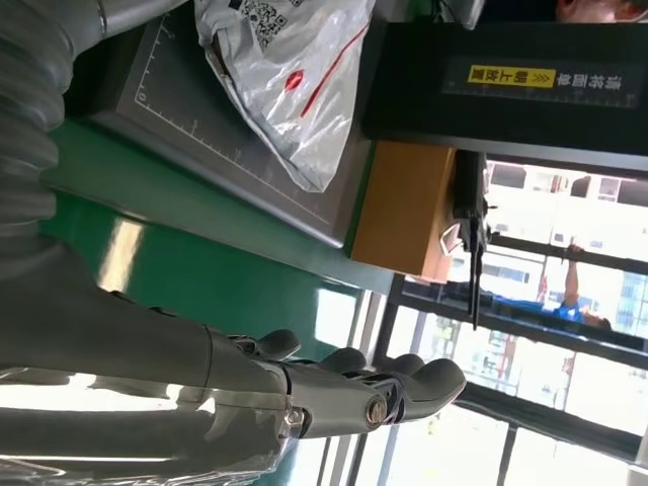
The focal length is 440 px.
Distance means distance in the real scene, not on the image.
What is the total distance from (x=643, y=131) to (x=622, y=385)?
2.54 meters

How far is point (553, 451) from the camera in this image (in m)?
2.42

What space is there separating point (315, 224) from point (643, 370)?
2.67 meters

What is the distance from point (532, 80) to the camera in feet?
1.54

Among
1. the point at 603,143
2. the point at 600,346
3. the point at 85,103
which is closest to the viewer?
the point at 85,103

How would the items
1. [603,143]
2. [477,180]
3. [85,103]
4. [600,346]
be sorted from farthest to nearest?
[600,346], [477,180], [603,143], [85,103]

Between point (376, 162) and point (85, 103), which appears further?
point (376, 162)

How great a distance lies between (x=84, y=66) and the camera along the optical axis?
26.2cm

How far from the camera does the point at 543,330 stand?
101.61 inches

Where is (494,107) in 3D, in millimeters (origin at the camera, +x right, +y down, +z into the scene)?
(192, -152, 480)

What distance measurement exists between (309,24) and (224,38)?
58 millimetres

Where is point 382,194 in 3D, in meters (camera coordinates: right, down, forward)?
(0.086, -0.071, 0.640)

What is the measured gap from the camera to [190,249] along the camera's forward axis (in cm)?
39.3

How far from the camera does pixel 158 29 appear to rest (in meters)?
0.27

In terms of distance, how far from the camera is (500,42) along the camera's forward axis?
49.0cm

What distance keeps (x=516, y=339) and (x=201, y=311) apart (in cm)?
264.9

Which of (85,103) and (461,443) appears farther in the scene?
(461,443)

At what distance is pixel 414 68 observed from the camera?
528 mm

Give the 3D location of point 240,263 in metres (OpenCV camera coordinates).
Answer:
(-0.086, 0.022, 0.460)

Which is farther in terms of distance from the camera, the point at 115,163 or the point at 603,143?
the point at 603,143

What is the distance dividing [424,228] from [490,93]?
20.6 centimetres

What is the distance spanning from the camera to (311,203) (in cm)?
47.0

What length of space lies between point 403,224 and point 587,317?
2.42m
